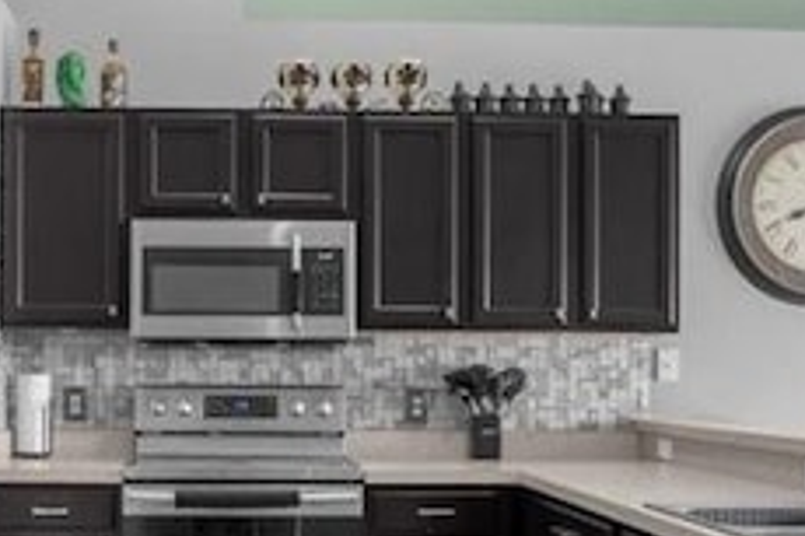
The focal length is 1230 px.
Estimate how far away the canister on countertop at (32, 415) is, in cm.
459.4
